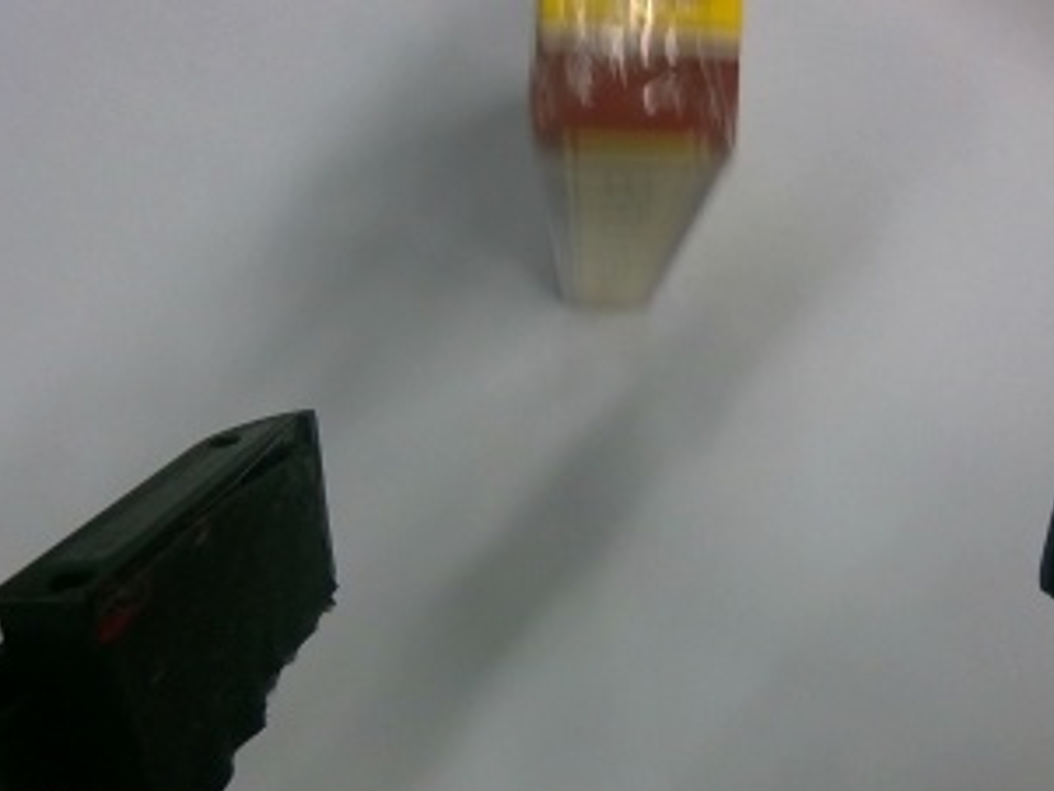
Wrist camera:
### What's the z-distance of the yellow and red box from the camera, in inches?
3.3

